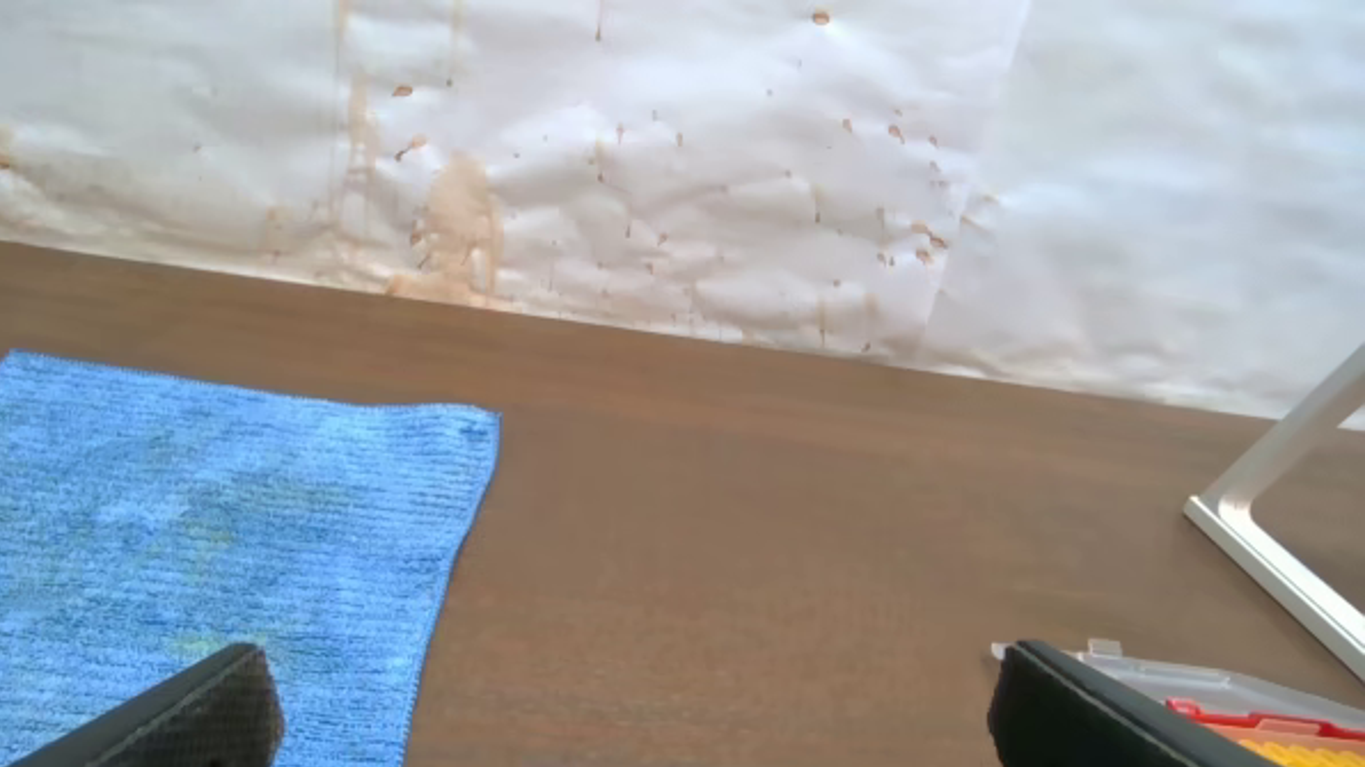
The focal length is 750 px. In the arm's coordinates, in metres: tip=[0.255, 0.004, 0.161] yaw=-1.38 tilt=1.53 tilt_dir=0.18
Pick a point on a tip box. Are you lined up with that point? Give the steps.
Tip box: at (1240, 697)
Spot straight below the gripper: below the picture
Gap right in the picture: about 0.309 m
Gap up in the picture: about 0.189 m
Picture right, in the arm's axes = (cos(yaw), sin(yaw)) = (cos(-1.38), sin(-1.38)) = (0.190, -0.982)
Picture up, in the arm's axes = (-sin(yaw), cos(yaw)) = (0.982, 0.190)
Move = gap right * picture right + gap up * picture up = 0.309 * (0.190, -0.982) + 0.189 * (0.982, 0.190) = (0.244, -0.268) m
Goal = tip + move = (0.255, 0.004) + (0.244, -0.268) = (0.499, -0.264) m
Distance to move = sqrt(0.244^2 + (-0.268)^2) = 0.362 m
Lined up (within 0.02 m)? 0.362 >= 0.02, so no
